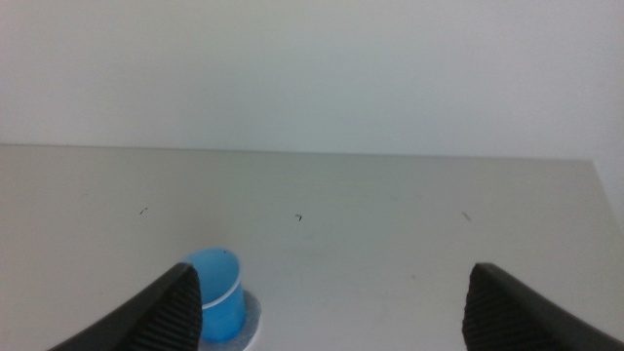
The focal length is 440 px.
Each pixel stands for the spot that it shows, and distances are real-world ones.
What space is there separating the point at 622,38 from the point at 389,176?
321mm

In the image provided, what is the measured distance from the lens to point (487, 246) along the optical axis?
0.519 metres

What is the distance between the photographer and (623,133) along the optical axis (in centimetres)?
58.3

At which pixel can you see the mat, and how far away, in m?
[250, 322], 0.460 m

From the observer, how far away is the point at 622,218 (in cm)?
67.5

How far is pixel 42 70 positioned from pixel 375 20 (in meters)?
0.485

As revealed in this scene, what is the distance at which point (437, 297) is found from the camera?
0.470 m

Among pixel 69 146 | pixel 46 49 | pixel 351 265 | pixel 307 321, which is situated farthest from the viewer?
pixel 69 146

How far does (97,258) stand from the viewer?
522 mm

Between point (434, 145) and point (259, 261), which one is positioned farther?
point (434, 145)

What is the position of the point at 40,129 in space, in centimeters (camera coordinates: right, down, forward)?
(-43.9, -7.3, 71.7)

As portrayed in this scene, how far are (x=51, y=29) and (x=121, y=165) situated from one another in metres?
0.206

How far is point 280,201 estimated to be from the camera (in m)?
0.607

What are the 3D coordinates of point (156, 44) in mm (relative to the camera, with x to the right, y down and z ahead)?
(-212, -178, 605)

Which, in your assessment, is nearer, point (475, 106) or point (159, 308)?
point (159, 308)

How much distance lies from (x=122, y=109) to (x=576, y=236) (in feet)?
2.118

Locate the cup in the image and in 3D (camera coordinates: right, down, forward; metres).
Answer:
(216, 304), at (-0.086, 0.117, 0.398)

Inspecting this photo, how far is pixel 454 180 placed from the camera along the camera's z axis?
2.019 feet

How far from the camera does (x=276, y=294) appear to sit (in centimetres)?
49.0
